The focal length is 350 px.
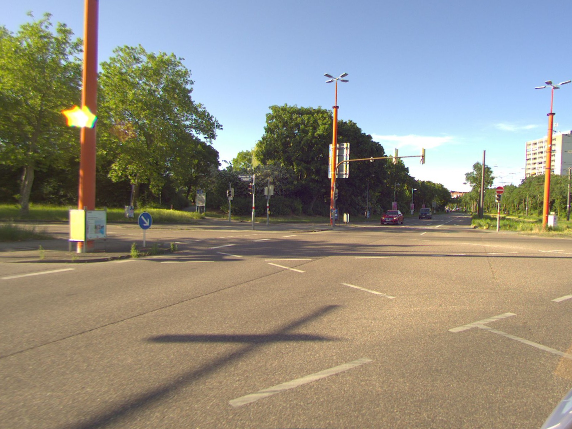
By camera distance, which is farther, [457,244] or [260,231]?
[260,231]

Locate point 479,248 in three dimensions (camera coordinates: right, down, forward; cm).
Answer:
(753, 128, 1351)

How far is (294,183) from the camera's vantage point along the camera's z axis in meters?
39.7

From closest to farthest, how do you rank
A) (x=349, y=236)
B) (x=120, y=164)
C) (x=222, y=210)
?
(x=349, y=236)
(x=120, y=164)
(x=222, y=210)

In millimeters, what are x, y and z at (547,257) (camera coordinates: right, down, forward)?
(8615, 1352, 11383)

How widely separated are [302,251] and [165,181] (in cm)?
3335

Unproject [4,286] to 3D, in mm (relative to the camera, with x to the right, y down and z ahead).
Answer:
(-4957, 1230, 6479)

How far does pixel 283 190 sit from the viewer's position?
41676mm

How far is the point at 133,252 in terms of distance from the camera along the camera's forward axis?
35.3ft

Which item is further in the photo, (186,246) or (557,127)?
(557,127)

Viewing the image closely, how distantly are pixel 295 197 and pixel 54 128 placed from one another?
25.3m

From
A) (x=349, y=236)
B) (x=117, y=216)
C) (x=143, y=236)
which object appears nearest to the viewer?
(x=143, y=236)

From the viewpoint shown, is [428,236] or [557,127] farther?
[557,127]

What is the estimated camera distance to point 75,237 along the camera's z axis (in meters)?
11.3

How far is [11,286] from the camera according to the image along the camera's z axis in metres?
6.59

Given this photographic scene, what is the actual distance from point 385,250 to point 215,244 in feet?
21.3

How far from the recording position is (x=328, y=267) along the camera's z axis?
29.0ft

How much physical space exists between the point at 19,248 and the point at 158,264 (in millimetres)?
5552

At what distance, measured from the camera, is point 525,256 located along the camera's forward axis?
37.4ft

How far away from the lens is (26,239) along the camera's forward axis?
13.9 meters

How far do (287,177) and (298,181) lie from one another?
163 centimetres

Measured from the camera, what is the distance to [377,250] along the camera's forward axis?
12.5 metres

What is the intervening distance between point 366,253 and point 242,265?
4.52 meters
